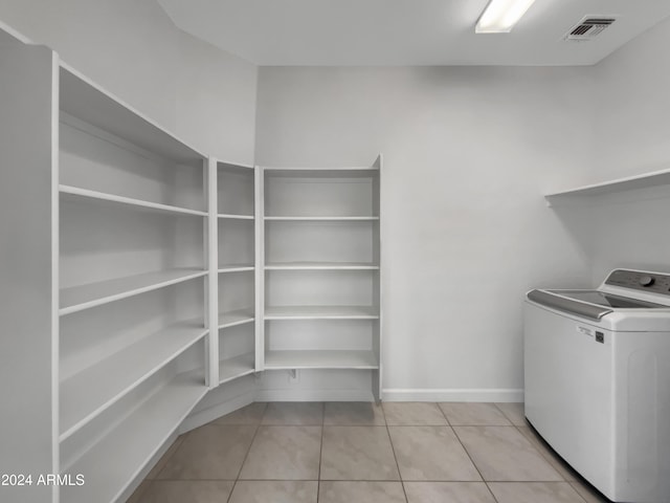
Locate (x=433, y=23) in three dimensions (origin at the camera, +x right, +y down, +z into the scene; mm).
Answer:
(653, -1504, 1966)

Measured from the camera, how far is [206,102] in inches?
86.7

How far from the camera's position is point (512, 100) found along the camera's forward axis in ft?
8.08

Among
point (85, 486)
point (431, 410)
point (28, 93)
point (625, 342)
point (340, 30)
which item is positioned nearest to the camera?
point (28, 93)

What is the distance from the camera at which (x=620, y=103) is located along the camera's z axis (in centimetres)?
223

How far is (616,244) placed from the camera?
2260 millimetres

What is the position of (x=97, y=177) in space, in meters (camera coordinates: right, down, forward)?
(-1.13, -0.35, 1.42)

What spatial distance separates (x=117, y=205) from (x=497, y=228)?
2.61m

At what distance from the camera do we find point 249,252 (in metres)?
2.40

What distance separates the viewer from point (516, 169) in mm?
2473

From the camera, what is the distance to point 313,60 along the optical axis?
2.37 metres

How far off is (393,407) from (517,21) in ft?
9.49

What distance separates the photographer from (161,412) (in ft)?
5.41

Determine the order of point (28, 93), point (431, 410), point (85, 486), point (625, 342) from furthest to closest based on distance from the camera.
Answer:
point (431, 410) → point (625, 342) → point (85, 486) → point (28, 93)

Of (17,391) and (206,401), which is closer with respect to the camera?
(17,391)

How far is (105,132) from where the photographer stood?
1.42m

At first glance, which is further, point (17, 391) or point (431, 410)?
point (431, 410)

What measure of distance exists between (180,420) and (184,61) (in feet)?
7.58

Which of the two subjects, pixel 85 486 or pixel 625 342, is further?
pixel 625 342

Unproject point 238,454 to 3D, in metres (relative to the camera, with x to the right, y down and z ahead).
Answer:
(-0.62, 1.29, 1.90)

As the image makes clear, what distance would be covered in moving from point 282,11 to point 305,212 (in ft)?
4.34

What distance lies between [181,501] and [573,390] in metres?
2.25

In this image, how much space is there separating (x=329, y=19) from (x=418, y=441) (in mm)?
2862
